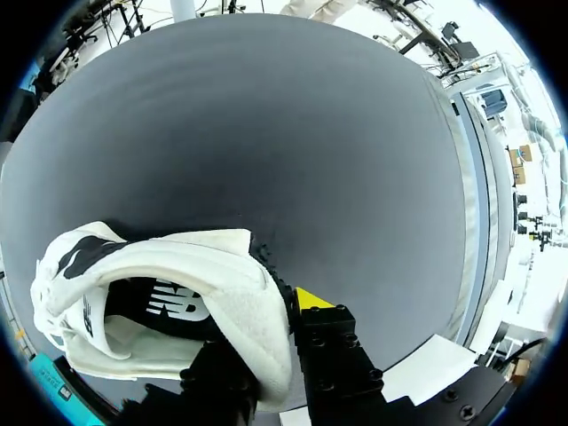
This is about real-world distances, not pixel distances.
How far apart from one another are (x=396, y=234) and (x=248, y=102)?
9.60 inches

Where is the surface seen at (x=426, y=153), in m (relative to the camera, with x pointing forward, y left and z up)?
(0.240, -0.250, 0.112)

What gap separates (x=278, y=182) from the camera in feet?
0.594

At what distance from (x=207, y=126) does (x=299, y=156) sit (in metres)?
0.102

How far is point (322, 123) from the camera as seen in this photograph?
19.4 centimetres

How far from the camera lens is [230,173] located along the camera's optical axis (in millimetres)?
171

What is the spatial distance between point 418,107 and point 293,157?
0.301 metres

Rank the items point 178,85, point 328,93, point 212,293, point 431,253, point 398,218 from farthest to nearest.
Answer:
1. point 431,253
2. point 398,218
3. point 328,93
4. point 178,85
5. point 212,293

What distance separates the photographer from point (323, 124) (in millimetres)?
194

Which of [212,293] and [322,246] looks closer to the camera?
[212,293]

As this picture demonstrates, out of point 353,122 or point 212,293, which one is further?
point 353,122

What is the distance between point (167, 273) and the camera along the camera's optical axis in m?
0.066

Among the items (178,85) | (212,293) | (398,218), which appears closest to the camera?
(212,293)

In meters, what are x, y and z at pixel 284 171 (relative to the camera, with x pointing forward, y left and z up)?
(0.183, -0.002, 0.046)

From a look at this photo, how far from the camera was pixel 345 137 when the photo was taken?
0.200m

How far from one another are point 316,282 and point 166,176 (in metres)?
0.189

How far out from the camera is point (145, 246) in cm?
7.4

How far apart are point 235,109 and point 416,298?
0.375 metres

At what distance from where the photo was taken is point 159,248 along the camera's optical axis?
73 millimetres

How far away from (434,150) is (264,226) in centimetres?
33.8

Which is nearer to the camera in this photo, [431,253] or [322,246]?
[322,246]

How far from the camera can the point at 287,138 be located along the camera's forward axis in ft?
0.604

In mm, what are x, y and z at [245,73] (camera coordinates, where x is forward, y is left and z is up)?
(173, 45, 174)
